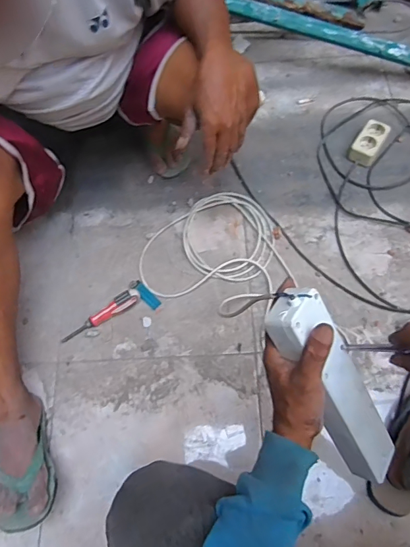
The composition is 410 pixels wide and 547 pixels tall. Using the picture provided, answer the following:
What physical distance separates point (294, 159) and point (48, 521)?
0.90m

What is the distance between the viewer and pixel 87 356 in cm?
85.3

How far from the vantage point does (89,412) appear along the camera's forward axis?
0.81 meters

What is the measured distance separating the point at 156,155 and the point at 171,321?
0.41m

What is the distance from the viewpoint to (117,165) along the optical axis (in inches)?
39.13

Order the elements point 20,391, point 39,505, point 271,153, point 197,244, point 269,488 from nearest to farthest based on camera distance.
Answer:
point 269,488
point 39,505
point 20,391
point 197,244
point 271,153

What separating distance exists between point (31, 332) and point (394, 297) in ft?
2.47

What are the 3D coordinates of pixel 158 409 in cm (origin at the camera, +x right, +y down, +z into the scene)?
(-8.9, 26.0, 80.5)

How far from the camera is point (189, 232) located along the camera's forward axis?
3.081ft

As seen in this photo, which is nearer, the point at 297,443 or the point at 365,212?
the point at 297,443

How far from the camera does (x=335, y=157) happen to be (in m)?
1.00

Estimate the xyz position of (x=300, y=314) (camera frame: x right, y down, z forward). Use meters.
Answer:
(0.090, 0.039, 0.398)

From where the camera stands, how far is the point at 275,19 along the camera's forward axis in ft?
3.31

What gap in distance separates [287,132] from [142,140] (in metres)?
0.35

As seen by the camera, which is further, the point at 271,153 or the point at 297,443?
the point at 271,153

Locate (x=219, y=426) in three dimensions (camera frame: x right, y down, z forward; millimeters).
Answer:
(27, 287, 790)

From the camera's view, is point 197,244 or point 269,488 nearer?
point 269,488

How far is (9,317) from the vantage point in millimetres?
731

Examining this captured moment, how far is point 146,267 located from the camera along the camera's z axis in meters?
0.92

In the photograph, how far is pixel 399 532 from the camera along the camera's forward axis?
0.71 meters

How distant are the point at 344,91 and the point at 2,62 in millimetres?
822

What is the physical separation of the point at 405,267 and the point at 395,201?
0.529 feet

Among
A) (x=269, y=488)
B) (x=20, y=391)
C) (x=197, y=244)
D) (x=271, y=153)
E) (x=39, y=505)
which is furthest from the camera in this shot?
(x=271, y=153)
